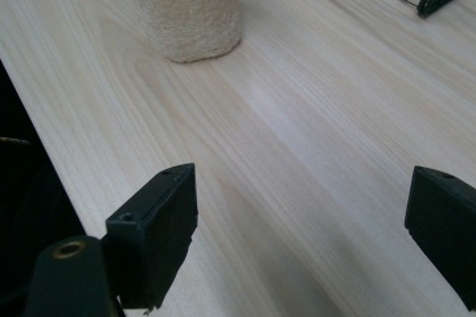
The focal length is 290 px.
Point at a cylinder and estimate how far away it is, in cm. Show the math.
Location: (192, 31)
Opposite edges: (144, 31), (241, 31)
Apparent size = 241 - 144 = 97 px
True size ≈ 5.9 cm
Distance = focal length · true size / apparent size = 290 · 5.9 / 97 = 17.6 cm
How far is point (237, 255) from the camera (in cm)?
13.5
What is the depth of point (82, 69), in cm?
18.6
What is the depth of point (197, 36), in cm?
16.9
